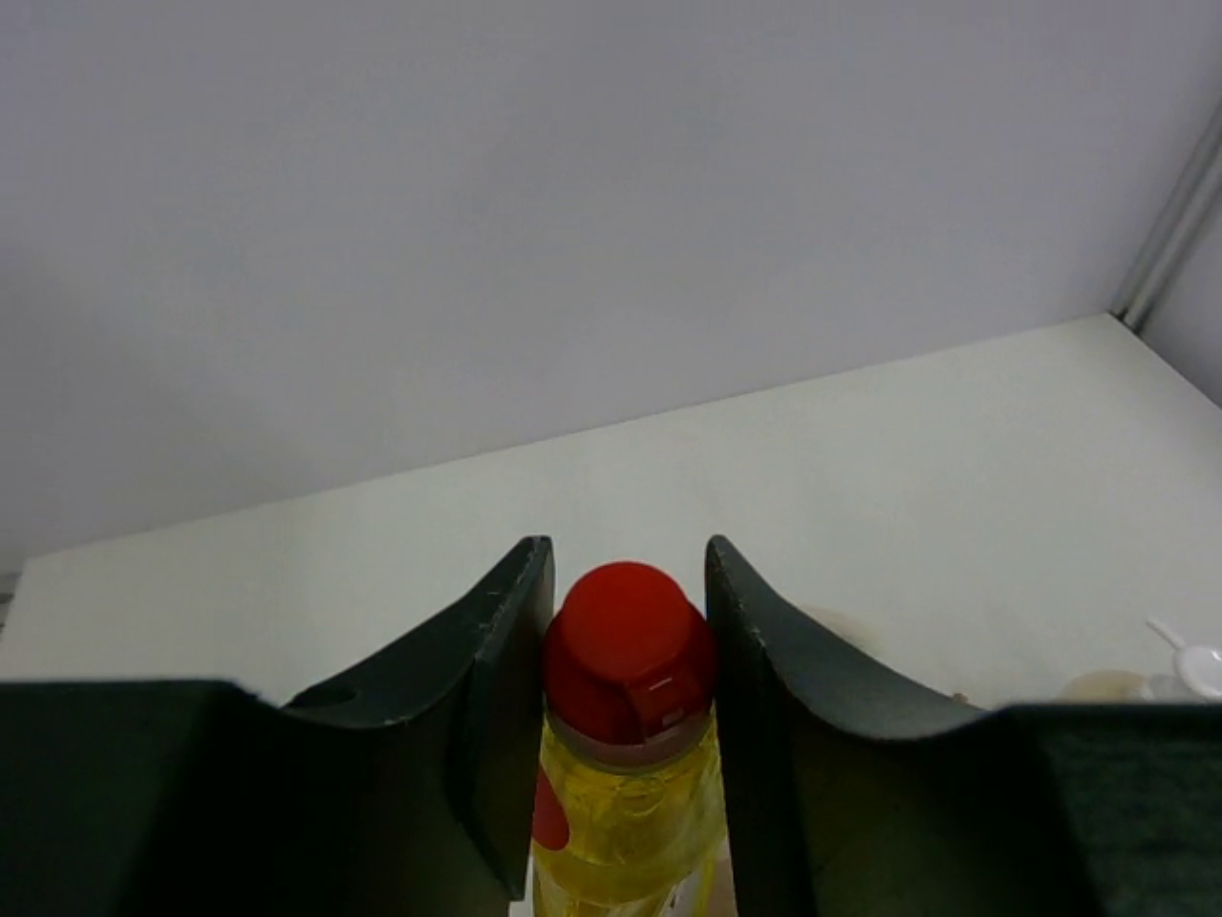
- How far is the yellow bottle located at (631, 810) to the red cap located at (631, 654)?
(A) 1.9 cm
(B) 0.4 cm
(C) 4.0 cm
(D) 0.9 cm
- (C)
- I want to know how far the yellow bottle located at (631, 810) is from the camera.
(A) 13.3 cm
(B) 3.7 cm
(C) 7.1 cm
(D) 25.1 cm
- (A)
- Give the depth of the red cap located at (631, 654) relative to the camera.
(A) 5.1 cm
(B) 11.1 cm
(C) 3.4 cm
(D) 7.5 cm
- (B)
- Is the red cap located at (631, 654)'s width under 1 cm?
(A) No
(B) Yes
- (A)
